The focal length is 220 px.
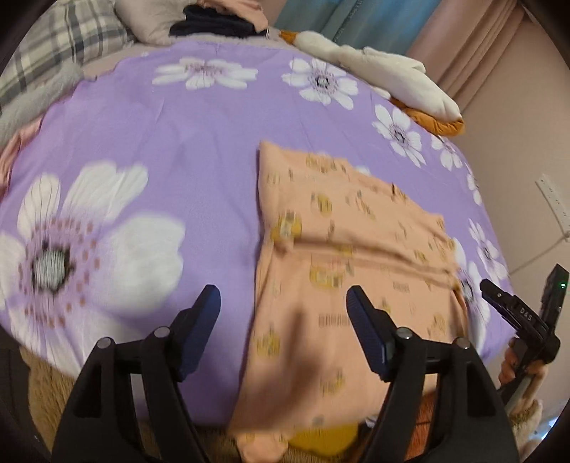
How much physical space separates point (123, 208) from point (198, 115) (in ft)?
0.607

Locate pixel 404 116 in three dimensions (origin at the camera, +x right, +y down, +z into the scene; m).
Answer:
(0.415, -0.404, 0.605)

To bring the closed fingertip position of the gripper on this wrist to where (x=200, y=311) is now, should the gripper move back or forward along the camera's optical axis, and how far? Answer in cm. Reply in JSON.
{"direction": "back", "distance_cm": 4.4}

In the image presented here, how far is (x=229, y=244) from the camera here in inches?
6.94

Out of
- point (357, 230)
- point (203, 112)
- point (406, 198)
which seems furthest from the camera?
point (406, 198)

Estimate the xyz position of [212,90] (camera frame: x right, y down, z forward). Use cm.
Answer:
(-13.4, -26.0, 32.4)

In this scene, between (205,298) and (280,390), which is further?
(280,390)

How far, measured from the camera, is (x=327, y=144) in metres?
0.346

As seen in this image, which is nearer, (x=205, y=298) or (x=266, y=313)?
(x=205, y=298)

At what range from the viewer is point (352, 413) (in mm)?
124

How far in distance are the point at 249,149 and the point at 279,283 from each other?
0.175m

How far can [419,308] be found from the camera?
0.214 m

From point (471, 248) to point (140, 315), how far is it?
2.090 ft

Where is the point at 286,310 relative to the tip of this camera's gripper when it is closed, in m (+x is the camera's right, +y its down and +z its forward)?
(0.000, 0.023, 0.027)

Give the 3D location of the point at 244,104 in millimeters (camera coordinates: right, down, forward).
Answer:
(-71, -222, 328)

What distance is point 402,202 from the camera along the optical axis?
33.4cm

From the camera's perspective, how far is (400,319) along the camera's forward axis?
19.3 centimetres

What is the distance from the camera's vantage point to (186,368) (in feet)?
0.207

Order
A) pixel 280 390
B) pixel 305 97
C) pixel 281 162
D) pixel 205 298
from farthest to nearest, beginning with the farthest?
1. pixel 305 97
2. pixel 281 162
3. pixel 280 390
4. pixel 205 298

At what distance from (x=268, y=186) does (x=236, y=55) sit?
0.542m

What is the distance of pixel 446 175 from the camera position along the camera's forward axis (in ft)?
2.021

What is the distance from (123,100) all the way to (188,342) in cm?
36.5

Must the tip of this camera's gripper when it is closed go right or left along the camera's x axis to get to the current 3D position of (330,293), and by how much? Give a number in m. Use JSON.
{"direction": "right", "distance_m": 0.038}

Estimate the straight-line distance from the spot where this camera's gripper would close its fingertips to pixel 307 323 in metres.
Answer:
0.047

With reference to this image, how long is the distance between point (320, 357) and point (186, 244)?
13.5 cm

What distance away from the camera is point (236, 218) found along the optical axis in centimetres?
19.4

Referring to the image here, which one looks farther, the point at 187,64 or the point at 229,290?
the point at 187,64
